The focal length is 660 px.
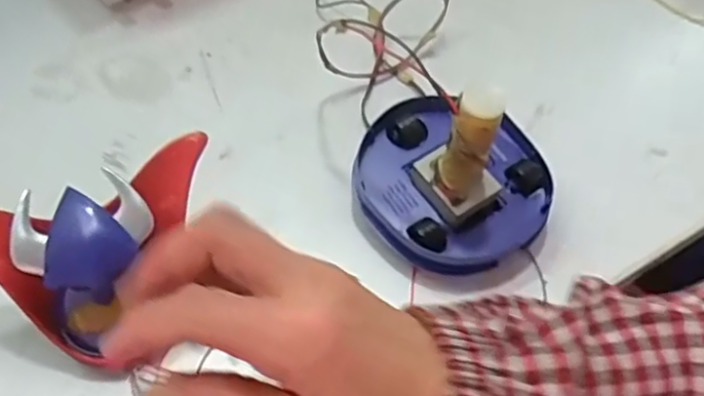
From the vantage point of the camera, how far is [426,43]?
18.22 inches

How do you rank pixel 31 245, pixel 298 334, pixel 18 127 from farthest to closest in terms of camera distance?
1. pixel 18 127
2. pixel 31 245
3. pixel 298 334

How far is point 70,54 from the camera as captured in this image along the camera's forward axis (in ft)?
1.50

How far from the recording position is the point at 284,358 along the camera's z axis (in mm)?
215

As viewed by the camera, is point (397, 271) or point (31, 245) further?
point (397, 271)

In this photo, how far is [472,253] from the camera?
1.154 ft

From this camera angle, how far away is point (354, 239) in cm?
37.9

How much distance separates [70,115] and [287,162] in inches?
5.70

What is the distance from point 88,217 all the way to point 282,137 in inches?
5.99

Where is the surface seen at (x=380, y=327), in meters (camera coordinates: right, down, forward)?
(0.010, 0.046, 0.233)

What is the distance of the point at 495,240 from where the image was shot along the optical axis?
35.8 centimetres

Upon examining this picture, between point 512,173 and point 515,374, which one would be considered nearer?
point 515,374

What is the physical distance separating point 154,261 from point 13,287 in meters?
0.11

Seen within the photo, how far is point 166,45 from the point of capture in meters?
0.47

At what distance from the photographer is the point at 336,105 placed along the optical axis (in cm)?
43.4

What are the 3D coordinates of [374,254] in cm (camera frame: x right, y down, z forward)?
(1.3, 3.2, 37.3)

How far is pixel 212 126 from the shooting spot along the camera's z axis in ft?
1.39

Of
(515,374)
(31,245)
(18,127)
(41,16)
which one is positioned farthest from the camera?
(41,16)

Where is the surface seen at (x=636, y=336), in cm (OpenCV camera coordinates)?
(11.5, 5.6, 26.5)

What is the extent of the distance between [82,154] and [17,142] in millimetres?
46

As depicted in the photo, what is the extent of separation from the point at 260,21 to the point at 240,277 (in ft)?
0.97

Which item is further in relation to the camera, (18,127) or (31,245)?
(18,127)
